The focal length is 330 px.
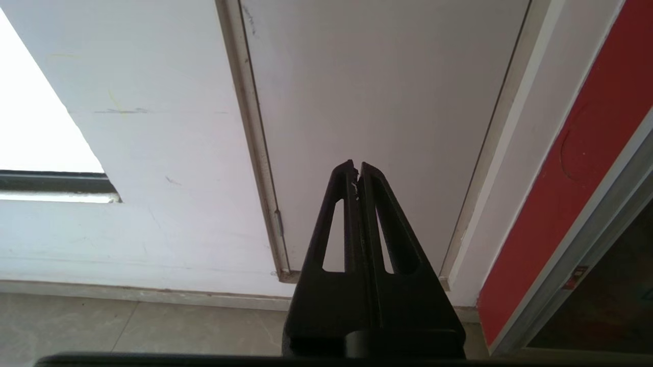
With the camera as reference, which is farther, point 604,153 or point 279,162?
point 279,162

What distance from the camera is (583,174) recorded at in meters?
0.589

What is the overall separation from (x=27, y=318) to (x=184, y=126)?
1.179 metres

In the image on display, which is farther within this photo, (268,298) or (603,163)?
(268,298)

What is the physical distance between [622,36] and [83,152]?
122.1 cm

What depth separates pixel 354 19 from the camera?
1.963 feet

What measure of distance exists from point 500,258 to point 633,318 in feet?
0.986

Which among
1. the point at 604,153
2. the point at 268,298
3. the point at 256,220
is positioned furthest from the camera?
the point at 268,298

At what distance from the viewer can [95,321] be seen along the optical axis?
1.238 meters

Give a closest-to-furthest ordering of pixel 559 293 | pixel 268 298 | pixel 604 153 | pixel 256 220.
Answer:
pixel 604 153 < pixel 559 293 < pixel 256 220 < pixel 268 298

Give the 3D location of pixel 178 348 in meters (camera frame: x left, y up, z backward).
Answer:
(0.515, -0.573, -1.143)

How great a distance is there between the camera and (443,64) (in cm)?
63.7

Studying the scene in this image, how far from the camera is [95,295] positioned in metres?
1.301

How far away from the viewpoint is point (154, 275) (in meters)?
1.185

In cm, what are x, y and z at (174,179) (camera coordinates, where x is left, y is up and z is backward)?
(39.2, 1.3, -85.6)

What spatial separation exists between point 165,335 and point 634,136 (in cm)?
139.8

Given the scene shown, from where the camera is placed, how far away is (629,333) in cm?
81.2

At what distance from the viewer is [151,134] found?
768 millimetres

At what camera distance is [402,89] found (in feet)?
2.218

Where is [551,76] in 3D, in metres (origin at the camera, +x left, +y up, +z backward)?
(-0.412, 0.198, -0.599)

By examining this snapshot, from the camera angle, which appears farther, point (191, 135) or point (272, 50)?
point (191, 135)

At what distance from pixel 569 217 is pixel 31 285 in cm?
182.0

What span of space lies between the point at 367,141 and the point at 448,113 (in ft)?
0.606
